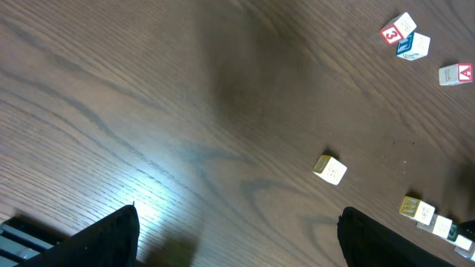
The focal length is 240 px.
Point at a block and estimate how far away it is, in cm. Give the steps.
Pixel: (329, 169)
Endpoints: (317, 161), (341, 177)
Size in the image = √((341 − 317)² + (177 − 161)²) = 29 px
True size ≈ 3.9 cm
Distance = focal length × true size / size in the image = 240 × 3.9 / 29 = 32.3 cm
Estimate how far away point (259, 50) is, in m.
0.352
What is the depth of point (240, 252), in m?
0.346
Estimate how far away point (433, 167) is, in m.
0.408
